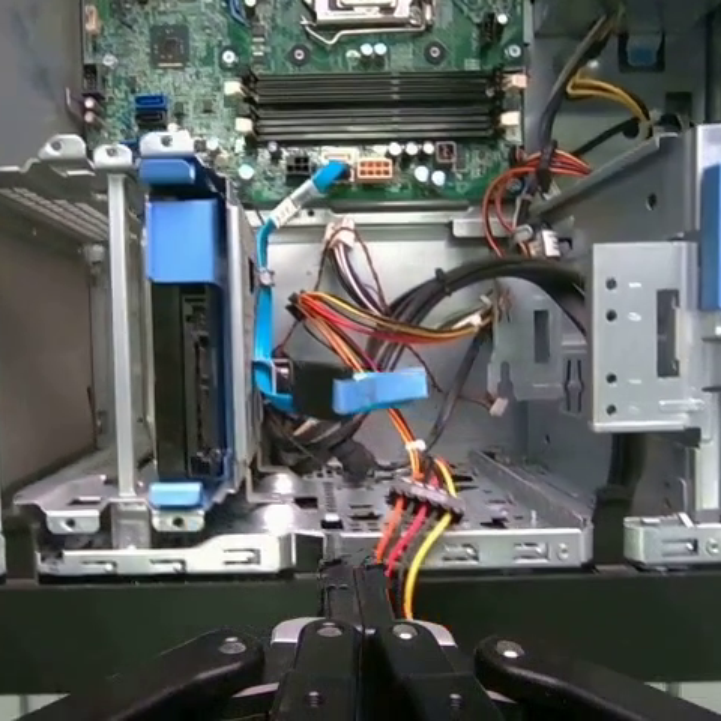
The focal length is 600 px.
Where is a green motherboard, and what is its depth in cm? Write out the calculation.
Pixel: (280, 86)
Edges: (86, 103), (520, 103)
Size in pixels = 520 - 86 = 434 px
Actual size: about 22.9 cm
Distance from the camera = focal length * actual size / size in pixels = 600 * 22.9 / 434 = 31.7 cm
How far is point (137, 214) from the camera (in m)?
0.20
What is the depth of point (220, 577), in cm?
18.7
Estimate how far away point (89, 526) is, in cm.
19.6
